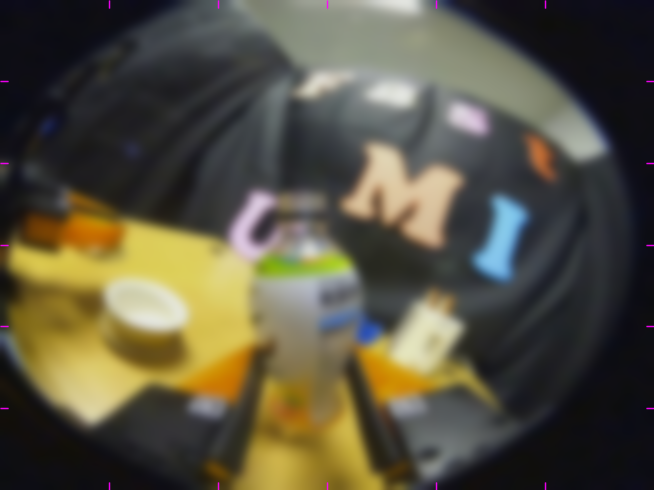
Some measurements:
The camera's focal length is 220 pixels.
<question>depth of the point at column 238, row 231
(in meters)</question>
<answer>The image puts the point at column 238, row 231 at a depth of 0.785 metres.</answer>
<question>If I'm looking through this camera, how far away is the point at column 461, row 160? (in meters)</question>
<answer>Relative to the camera, the point at column 461, row 160 sits at a depth of 0.613 metres.</answer>
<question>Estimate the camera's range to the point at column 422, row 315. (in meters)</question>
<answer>The point at column 422, row 315 lies at roughly 0.386 metres from the camera.</answer>
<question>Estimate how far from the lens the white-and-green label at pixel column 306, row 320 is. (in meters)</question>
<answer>In this image, the depth of the white-and-green label at pixel column 306, row 320 is roughly 0.085 metres.</answer>
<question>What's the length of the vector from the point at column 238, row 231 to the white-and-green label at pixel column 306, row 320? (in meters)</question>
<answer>A string stretched from the point at column 238, row 231 to the white-and-green label at pixel column 306, row 320 would measure 0.781 metres.</answer>
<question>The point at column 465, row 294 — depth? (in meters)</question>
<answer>The point at column 465, row 294 is at a depth of 0.557 metres.</answer>
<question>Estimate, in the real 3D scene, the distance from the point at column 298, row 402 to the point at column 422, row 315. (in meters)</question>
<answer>Straight-line distance, the point at column 298, row 402 to the point at column 422, row 315: 0.362 metres.</answer>
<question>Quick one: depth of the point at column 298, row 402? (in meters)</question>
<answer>The distance between the lens and the point at column 298, row 402 is 0.094 metres.</answer>
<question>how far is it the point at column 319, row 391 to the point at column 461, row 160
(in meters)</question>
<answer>Going straight from the point at column 319, row 391 to the point at column 461, row 160 covers 0.832 metres.</answer>
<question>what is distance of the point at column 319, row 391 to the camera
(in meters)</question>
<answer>From the look of it, the point at column 319, row 391 is 0.095 metres from the camera.</answer>
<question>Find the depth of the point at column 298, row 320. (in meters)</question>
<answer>In this image, the depth of the point at column 298, row 320 is roughly 0.084 metres.</answer>
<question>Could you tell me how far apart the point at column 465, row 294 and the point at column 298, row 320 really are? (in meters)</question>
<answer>From the point at column 465, row 294 to the point at column 298, row 320 it is 0.660 metres.</answer>
